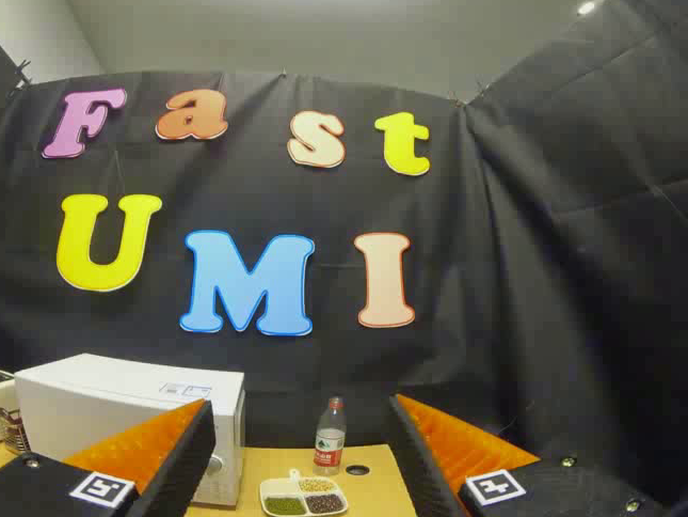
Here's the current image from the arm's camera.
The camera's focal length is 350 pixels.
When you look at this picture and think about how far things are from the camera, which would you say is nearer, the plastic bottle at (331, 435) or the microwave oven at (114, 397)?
the microwave oven
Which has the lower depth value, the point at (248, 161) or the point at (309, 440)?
the point at (309, 440)
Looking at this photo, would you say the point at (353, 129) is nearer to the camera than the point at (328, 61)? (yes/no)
yes
